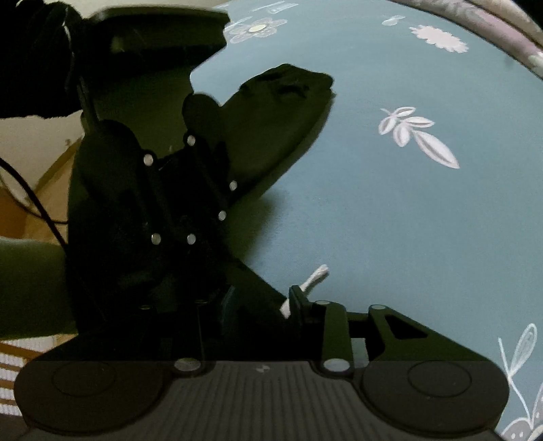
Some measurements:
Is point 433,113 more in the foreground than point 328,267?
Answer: no
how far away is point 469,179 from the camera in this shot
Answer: 16.7 centimetres
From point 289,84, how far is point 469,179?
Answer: 22.8 centimetres
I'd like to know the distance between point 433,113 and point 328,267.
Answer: 20.9 centimetres
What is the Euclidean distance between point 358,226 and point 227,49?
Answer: 42.5 centimetres
